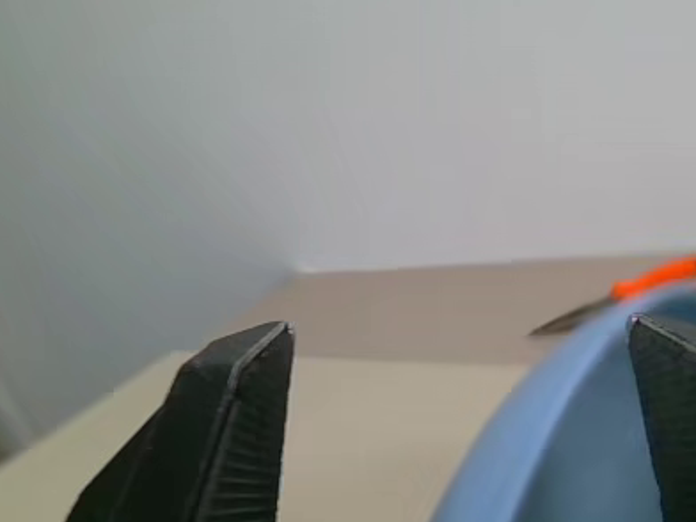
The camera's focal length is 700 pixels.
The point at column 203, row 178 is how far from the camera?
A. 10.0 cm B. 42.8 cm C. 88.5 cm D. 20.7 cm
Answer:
C. 88.5 cm
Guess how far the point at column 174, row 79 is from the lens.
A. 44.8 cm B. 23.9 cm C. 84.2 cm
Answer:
C. 84.2 cm
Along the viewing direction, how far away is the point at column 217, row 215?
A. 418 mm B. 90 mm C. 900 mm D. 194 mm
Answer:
C. 900 mm
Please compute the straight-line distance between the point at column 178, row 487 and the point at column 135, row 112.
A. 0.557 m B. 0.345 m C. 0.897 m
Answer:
C. 0.897 m
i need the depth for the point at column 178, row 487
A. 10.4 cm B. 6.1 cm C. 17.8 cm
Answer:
B. 6.1 cm
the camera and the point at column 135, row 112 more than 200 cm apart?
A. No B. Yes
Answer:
A. No
